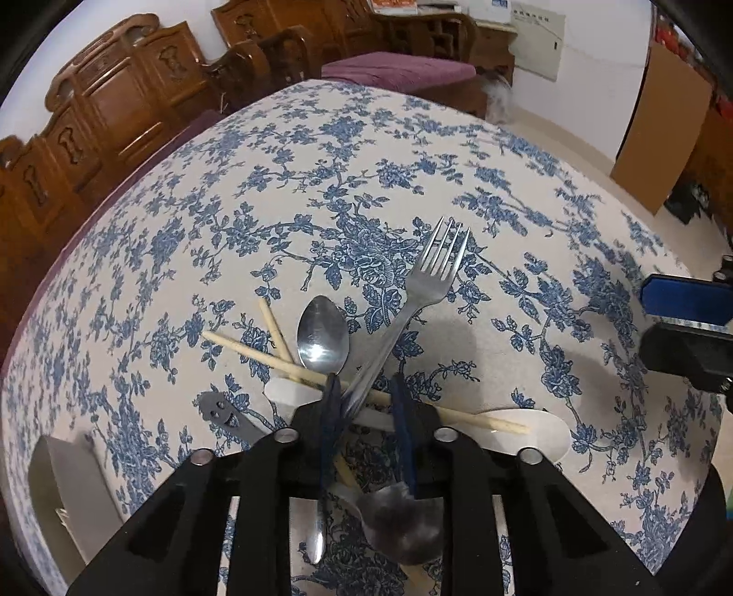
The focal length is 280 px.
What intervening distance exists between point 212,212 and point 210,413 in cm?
19.0

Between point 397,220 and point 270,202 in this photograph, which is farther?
point 270,202

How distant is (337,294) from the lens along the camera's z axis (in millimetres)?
171

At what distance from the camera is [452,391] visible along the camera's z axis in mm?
136

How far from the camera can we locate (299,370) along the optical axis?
0.147 metres

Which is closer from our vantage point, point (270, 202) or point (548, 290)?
point (548, 290)

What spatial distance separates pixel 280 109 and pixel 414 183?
0.304 m

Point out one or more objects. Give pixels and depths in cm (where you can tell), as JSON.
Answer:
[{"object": "steel spoon", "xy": [323, 335], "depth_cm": 14.3}, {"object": "steel fork", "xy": [438, 266], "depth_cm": 17.1}, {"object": "white box", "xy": [60, 495]}, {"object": "dark spoon", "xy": [403, 523]}, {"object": "blue-flowered tablecloth", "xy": [321, 193], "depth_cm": 21.8}, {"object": "white plastic spoon", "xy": [532, 431], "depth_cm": 11.3}]

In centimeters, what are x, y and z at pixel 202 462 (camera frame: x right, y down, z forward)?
(-4.6, 4.2, 6.1)

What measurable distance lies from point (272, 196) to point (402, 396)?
20.8 cm

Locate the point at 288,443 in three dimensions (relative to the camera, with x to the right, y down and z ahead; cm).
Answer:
(-2.3, 3.9, 7.5)

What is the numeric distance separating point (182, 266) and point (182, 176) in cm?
19.0

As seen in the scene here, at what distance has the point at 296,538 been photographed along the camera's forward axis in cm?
10.8

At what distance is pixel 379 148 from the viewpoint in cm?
24.4

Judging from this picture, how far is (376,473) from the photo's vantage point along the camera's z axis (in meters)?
0.122

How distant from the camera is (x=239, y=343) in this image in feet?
0.534

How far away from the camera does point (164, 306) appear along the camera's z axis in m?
0.188

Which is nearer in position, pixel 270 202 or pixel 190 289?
pixel 190 289
